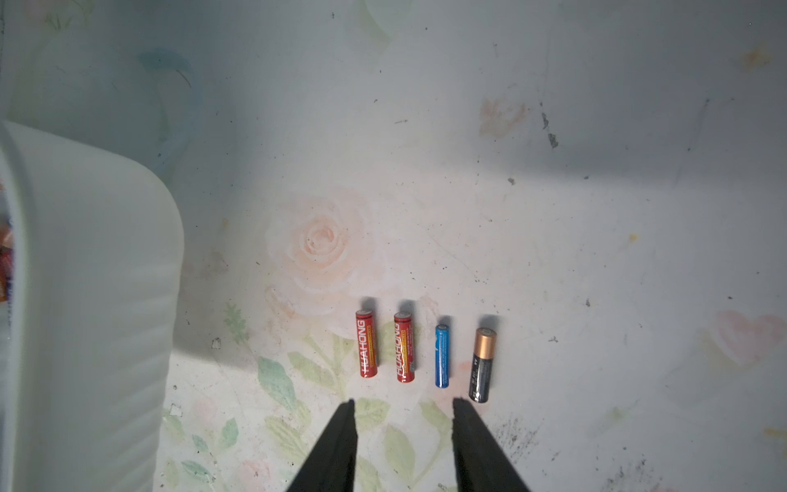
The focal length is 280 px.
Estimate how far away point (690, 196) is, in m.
0.165
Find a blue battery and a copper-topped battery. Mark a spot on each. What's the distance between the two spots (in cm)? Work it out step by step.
Blue battery: at (441, 330), depth ≈ 20.1 cm
Copper-topped battery: at (485, 333), depth ≈ 19.3 cm
Gap across the image ≈ 2.9 cm
Depth gap = 20.1 - 19.3 = 0.8 cm
Total distance = √(gap across the image² + depth gap²) = √(2.9² + 0.8²) = 3.0 cm
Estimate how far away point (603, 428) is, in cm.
19.6
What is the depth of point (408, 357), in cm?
20.6
